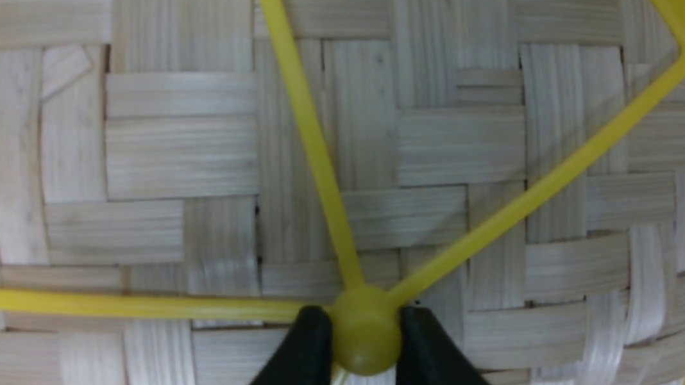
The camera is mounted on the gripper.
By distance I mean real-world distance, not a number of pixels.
The point at (637, 232) and the point at (446, 32) are 2.8 inches apart.
The z-distance from the camera to the point at (324, 19) is 5.0 inches.
From where the picture was taken, the point at (524, 372) is about 5.5 inches away.
The depth of the point at (660, 218) is 5.8 inches.
From where the picture was taken, the point at (450, 197) is about 5.2 inches away.
The point at (446, 32) sits 5.2 inches from the camera.
Relative to the camera, the point at (637, 232) sits at a depth of 5.7 inches.
The actual distance between the point at (571, 302) and the point at (524, 372) is close to 0.8 inches.
